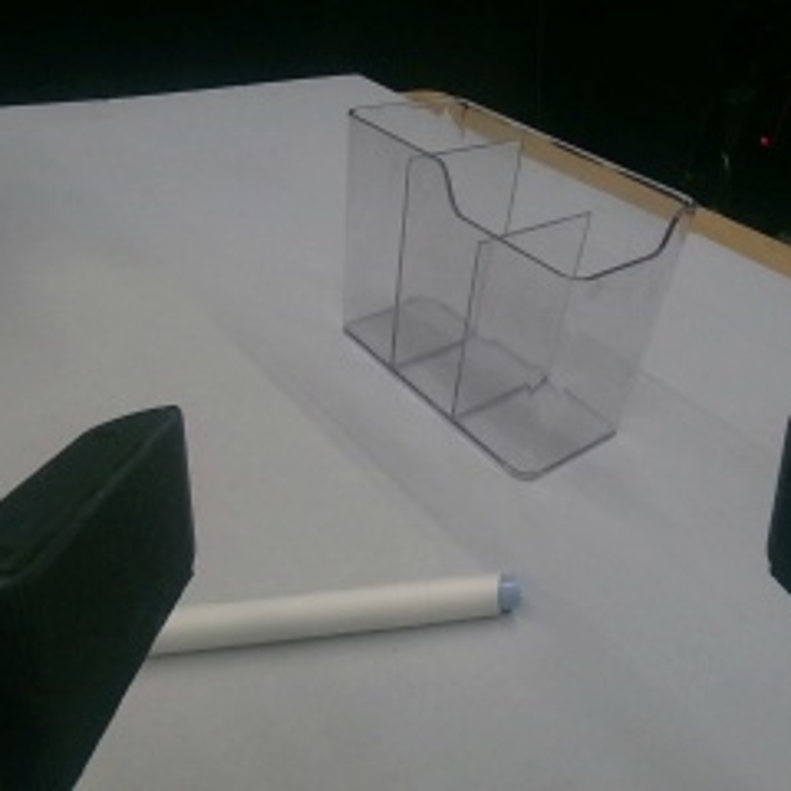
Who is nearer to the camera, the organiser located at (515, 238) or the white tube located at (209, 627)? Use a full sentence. Between the white tube located at (209, 627) and the organiser located at (515, 238), the nearer to the camera turns out to be the white tube.
